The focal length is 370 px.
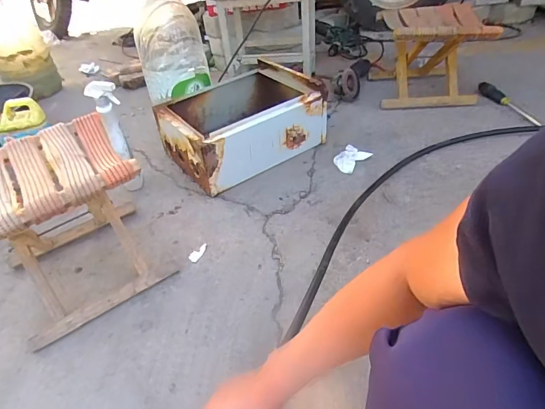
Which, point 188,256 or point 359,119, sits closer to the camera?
point 188,256

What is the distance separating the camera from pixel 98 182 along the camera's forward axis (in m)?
0.583

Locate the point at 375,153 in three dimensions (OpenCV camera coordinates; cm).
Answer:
(28.2, -14.0, 104.2)

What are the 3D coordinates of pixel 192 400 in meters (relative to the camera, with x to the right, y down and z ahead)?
(-0.128, 0.315, 0.593)

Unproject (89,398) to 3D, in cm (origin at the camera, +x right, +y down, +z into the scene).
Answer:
(-30.2, 32.0, 60.2)

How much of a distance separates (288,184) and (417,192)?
31.8 centimetres

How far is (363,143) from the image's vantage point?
1.103 m

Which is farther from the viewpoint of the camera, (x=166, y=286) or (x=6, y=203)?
(x=166, y=286)

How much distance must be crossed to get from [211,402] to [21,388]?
0.396m

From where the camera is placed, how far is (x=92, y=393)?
0.608 metres

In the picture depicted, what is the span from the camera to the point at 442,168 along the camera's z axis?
0.982 metres

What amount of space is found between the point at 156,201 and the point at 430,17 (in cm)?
98.7

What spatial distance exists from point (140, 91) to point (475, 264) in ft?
4.822

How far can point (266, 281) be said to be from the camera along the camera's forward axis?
76.3 cm

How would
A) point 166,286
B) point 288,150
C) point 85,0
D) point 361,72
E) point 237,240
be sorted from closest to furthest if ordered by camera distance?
point 166,286, point 237,240, point 288,150, point 361,72, point 85,0

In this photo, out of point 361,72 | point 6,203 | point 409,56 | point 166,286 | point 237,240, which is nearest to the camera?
point 6,203

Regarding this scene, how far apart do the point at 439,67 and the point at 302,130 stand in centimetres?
65.3

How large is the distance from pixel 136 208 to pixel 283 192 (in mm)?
380

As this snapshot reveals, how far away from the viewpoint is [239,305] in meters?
0.725

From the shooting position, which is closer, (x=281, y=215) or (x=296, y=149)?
(x=281, y=215)

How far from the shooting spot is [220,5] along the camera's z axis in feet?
3.835

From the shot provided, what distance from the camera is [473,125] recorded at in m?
1.097

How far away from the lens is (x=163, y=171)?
3.515ft
